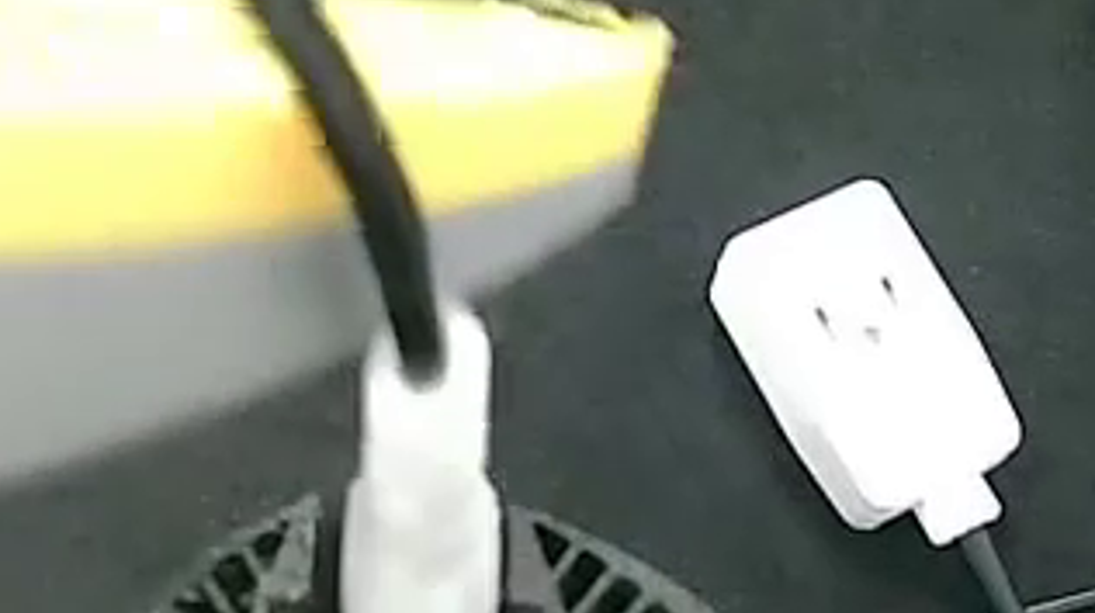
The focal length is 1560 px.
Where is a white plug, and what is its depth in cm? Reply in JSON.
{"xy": [414, 576], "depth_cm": 12.0}
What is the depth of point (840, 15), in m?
0.274
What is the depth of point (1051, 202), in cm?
26.1
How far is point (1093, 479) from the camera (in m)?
0.240
